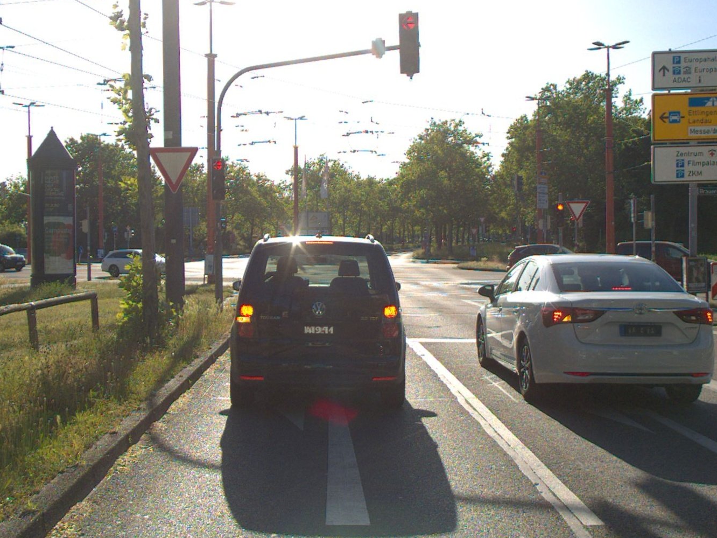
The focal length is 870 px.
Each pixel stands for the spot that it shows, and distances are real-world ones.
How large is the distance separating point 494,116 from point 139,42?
80.7ft

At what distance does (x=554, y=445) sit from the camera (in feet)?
22.9

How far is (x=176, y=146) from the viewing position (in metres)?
14.3

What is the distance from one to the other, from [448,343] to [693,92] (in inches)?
478

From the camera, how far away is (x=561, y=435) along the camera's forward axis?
24.4 ft

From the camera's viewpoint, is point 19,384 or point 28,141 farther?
point 28,141

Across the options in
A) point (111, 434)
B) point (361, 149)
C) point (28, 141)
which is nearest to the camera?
point (111, 434)

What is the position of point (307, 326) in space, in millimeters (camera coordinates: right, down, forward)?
(-479, 502, 8050)

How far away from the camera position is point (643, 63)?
22.5m

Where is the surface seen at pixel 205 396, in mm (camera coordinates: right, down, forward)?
(-1624, 1285, 9205)

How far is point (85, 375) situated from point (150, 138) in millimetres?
4945

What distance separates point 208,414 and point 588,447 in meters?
3.35

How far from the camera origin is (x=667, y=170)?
22694 mm

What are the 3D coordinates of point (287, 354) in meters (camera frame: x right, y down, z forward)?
(-0.66, 0.74, 7.98)

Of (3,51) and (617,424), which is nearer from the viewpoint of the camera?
(617,424)

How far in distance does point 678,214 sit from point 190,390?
220ft

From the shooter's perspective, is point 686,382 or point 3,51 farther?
point 3,51

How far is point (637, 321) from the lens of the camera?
8284mm

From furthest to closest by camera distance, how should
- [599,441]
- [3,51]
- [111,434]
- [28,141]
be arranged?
1. [28,141]
2. [3,51]
3. [599,441]
4. [111,434]

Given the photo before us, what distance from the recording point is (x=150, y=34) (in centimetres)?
1220

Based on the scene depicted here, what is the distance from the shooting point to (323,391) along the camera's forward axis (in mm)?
8300

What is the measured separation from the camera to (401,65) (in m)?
16.9

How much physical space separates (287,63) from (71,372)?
34.0 ft
